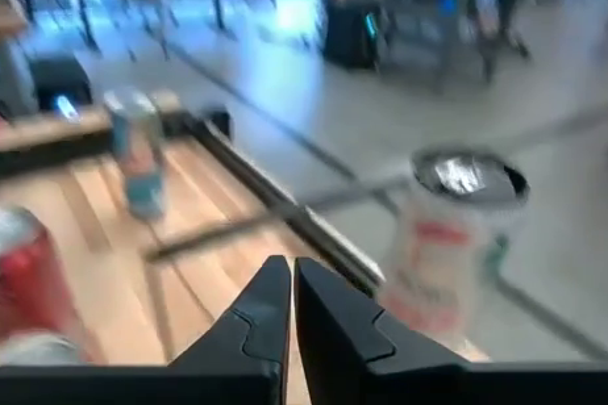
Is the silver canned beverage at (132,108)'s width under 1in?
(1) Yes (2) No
(2)
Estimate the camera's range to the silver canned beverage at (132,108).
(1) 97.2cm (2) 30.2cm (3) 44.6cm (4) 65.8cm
(3)
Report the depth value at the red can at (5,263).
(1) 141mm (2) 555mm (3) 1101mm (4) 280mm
(4)
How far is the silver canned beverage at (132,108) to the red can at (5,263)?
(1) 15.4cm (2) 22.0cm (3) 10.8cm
(2)
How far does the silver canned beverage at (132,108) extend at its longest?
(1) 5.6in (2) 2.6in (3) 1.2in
(1)
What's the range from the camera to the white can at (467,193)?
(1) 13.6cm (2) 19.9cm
(2)
